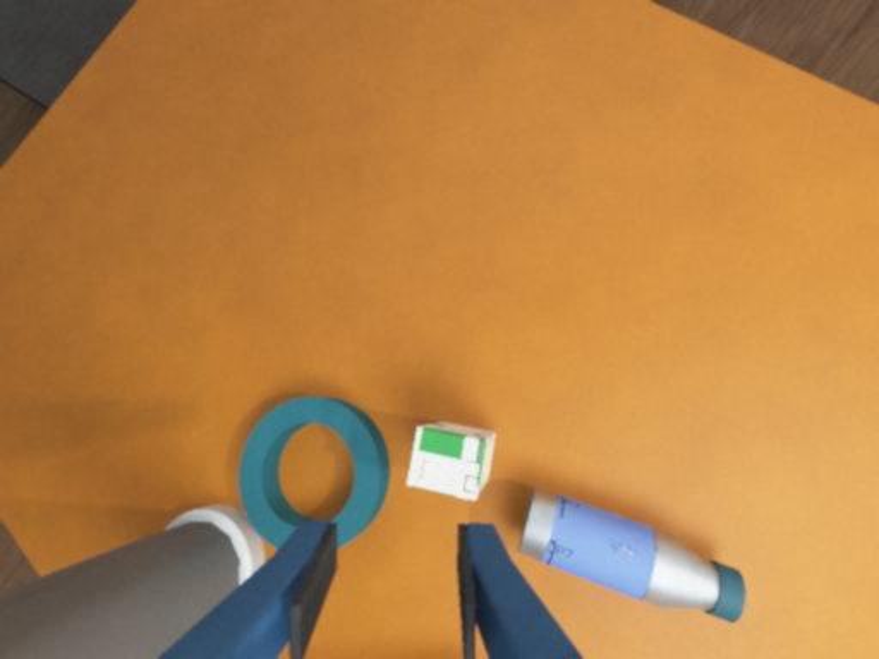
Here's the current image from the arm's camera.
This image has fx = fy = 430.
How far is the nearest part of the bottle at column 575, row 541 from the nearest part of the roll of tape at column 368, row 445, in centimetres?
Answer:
10 cm
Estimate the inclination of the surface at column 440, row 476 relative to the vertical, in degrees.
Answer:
90°
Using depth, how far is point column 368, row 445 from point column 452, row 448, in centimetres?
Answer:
9 cm
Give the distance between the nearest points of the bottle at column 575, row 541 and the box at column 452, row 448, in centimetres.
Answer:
3 cm
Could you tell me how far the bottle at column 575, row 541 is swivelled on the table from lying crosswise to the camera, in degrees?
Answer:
17°
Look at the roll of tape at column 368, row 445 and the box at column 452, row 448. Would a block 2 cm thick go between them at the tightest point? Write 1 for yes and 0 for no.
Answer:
1
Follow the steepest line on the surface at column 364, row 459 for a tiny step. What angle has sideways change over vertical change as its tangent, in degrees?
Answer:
90°
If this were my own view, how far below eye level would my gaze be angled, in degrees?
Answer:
75°
